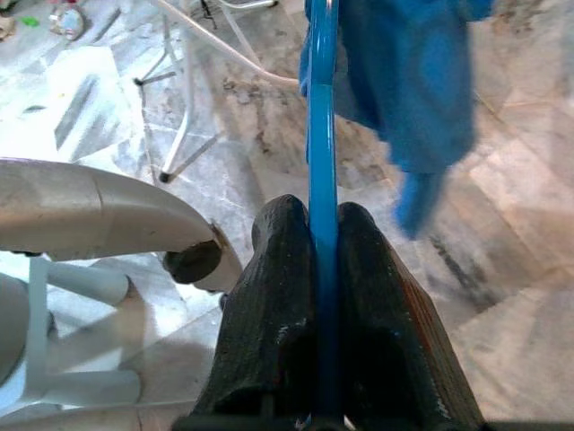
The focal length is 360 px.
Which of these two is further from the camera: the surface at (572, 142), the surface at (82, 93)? surface at (82, 93)
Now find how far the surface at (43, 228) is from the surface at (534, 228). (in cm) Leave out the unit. 80.1
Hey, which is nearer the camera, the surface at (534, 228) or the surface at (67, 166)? surface at (67, 166)
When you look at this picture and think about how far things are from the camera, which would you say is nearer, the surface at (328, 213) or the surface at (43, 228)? surface at (328, 213)
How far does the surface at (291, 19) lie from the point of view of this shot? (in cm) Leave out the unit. 113.3
